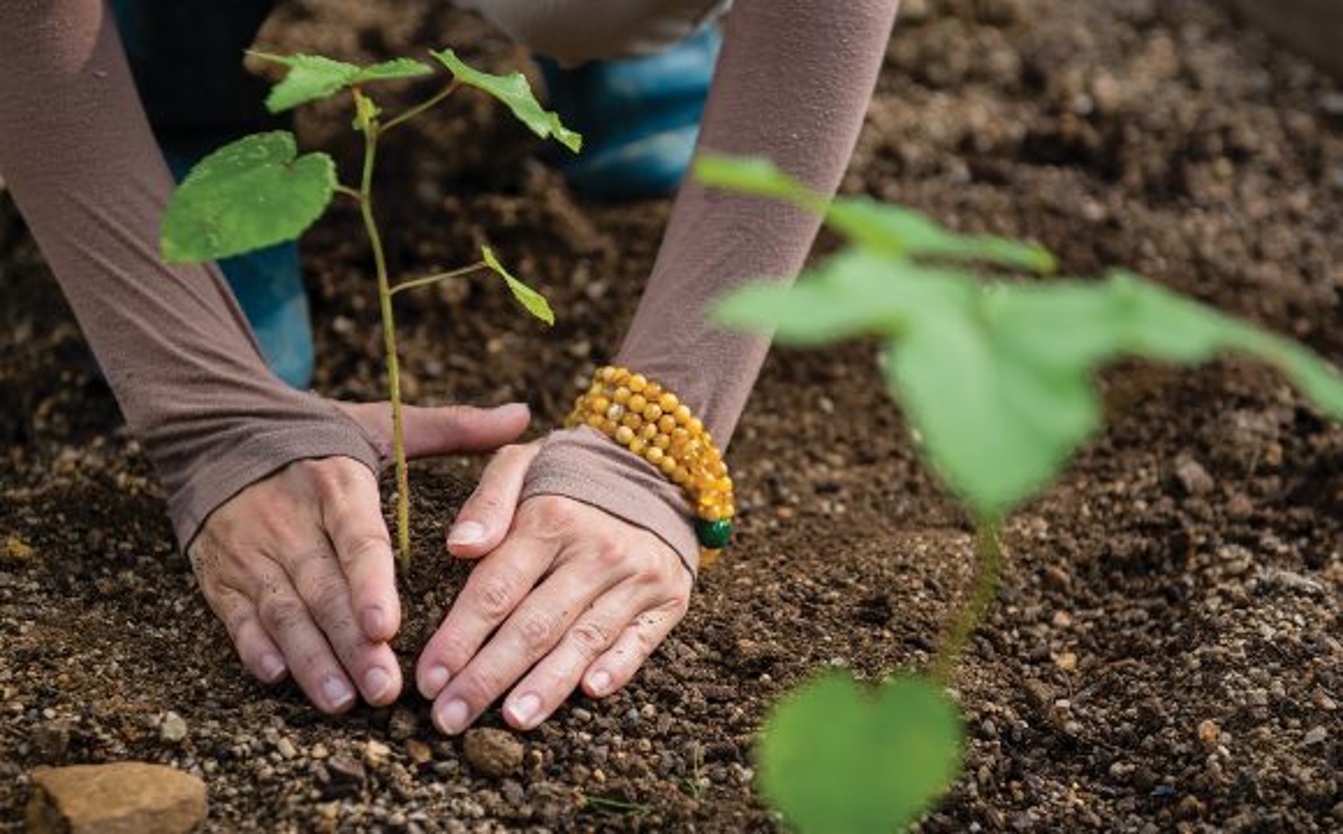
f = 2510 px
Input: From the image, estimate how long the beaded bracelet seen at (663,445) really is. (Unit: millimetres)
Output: About 98 mm.
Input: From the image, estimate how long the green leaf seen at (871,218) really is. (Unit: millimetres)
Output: About 124 mm.
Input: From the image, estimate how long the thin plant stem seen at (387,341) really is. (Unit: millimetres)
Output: About 200 mm.
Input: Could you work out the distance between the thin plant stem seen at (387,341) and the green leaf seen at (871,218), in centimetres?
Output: Roughly 27.7 cm.
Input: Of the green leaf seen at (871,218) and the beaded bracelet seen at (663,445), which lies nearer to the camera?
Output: The green leaf is closer to the camera.
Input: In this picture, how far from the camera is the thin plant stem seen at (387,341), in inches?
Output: Around 41.0 in.
